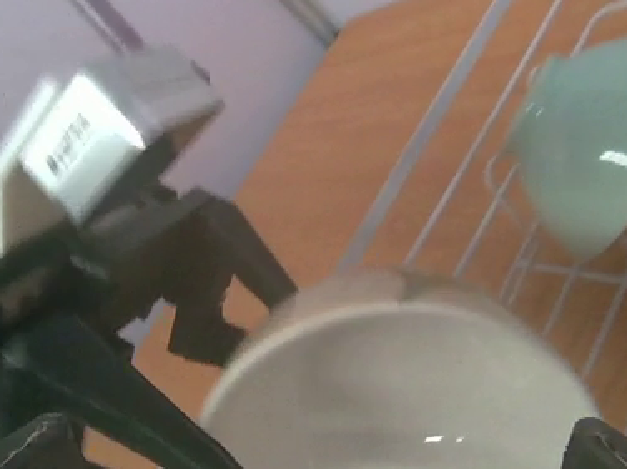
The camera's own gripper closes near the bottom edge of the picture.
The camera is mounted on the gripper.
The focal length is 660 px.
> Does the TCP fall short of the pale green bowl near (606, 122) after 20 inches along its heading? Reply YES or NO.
NO
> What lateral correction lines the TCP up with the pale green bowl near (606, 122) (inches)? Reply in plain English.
Centering the tool tip on the pale green bowl near (606, 122) calls for a sideways translation of 4.8 inches right.
